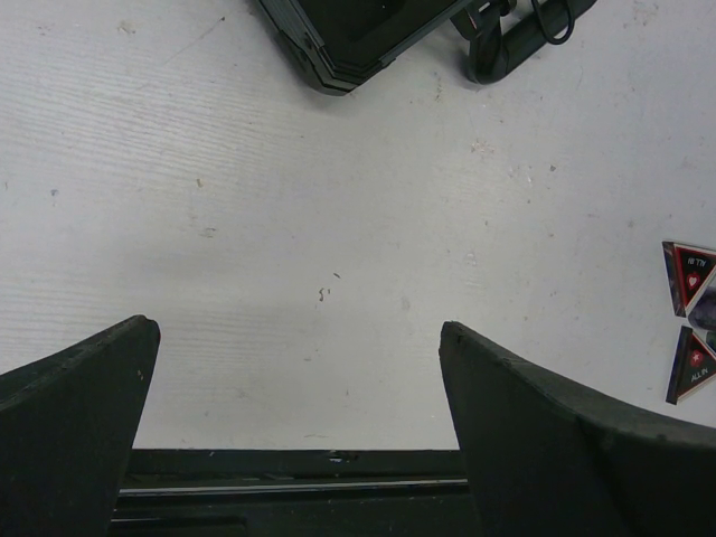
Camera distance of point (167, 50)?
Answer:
264 millimetres.
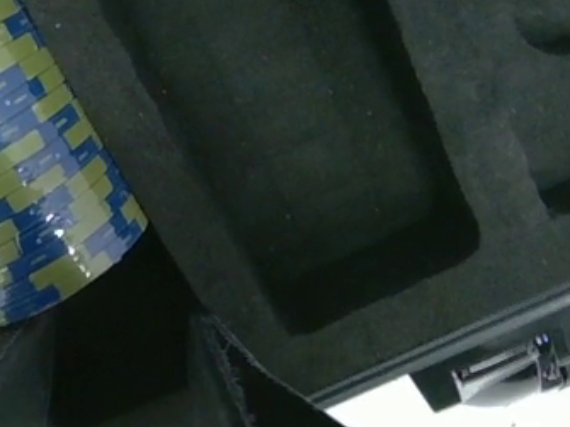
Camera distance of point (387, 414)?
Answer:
218 millimetres.
